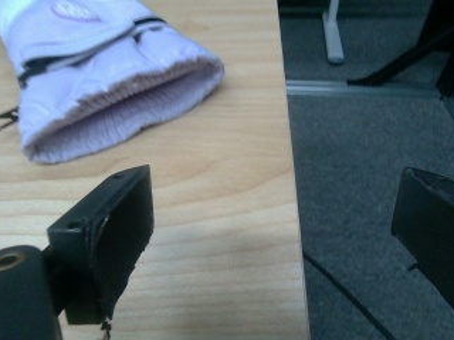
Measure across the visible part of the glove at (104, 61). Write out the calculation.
Physical size ≈ 10.1 cm
Edges: (20, 82), (193, 41)
Apparent size = √((193 - 20)² + (82 - 41)²) = 178 px
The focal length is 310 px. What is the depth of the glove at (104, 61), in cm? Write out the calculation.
Distance = focal length · physical size / apparent size = 310 · 10.1 / 178 = 17.6 cm
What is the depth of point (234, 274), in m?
0.123
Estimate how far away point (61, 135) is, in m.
0.159
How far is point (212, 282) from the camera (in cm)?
12.1
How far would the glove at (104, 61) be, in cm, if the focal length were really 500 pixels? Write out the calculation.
Distance = focal length · physical size / apparent size = 500 · 10.1 / 178 = 28.4 cm
